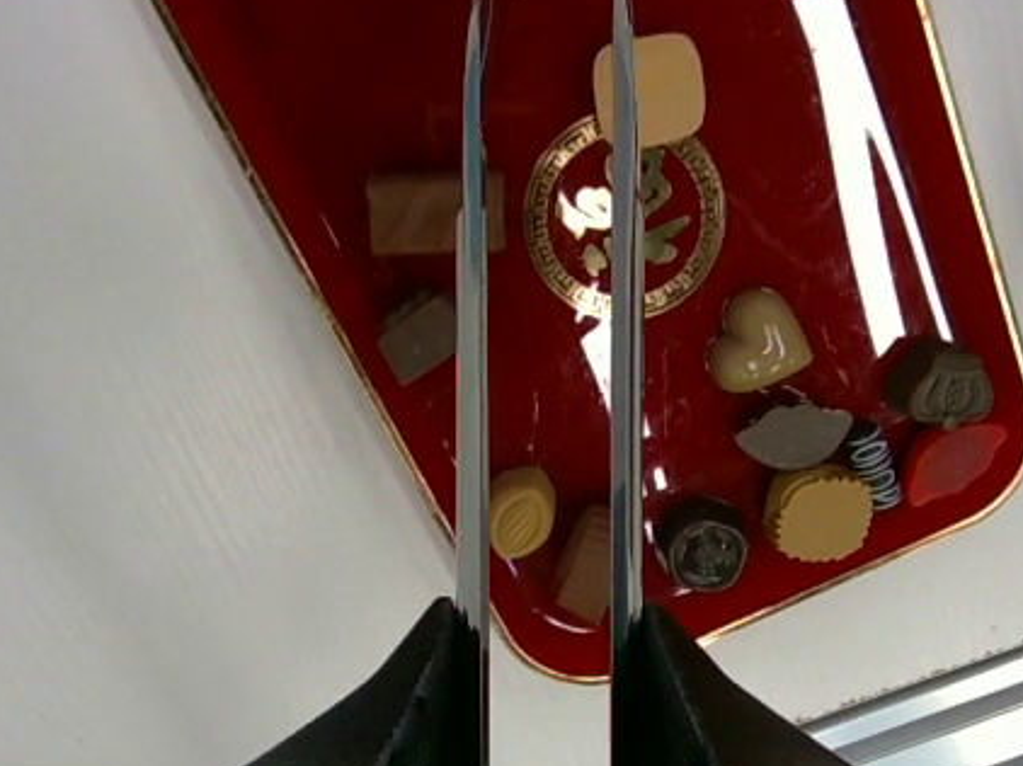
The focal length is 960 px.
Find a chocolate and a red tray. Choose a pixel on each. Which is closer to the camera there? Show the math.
Chocolate: pixel (762, 347), depth ≈ 26.3 cm
Red tray: pixel (279, 27), depth ≈ 23.6 cm
Compare the depths: 23.6 < 26.3
Closer to the camera: red tray
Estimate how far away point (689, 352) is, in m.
0.27
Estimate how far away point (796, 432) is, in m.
0.27
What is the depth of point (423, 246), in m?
0.24
